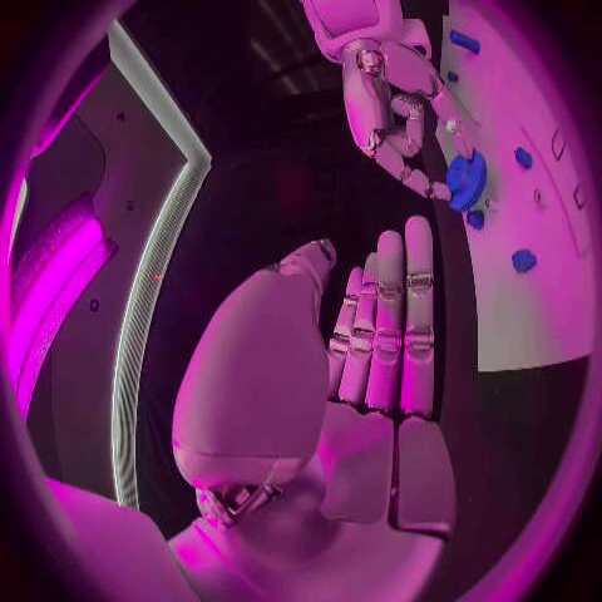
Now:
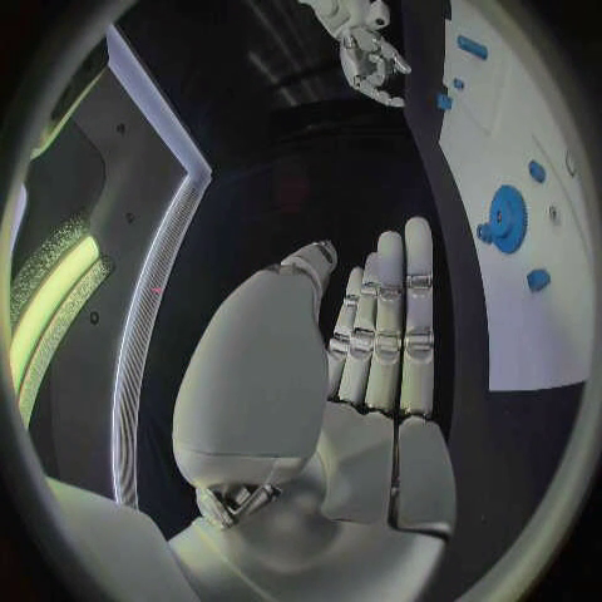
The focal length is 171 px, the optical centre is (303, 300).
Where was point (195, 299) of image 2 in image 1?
[194, 285]
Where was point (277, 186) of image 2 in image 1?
[277, 174]
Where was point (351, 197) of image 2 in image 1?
[351, 186]
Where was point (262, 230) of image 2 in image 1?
[262, 217]
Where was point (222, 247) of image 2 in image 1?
[222, 234]
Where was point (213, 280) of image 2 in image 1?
[213, 266]
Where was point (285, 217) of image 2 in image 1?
[284, 204]
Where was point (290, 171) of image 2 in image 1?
[290, 159]
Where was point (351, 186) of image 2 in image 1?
[351, 175]
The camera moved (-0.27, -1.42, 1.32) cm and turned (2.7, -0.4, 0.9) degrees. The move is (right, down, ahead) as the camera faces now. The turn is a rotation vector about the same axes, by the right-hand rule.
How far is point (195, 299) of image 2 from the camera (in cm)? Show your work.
Same point in image 1: (194, 285)
Lens distortion: too large to triangulate
Estimated depth: about 96.2 cm
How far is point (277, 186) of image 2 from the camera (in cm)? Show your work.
Same point in image 1: (277, 174)
Lens distortion: too large to triangulate
Estimated depth: about 98.6 cm
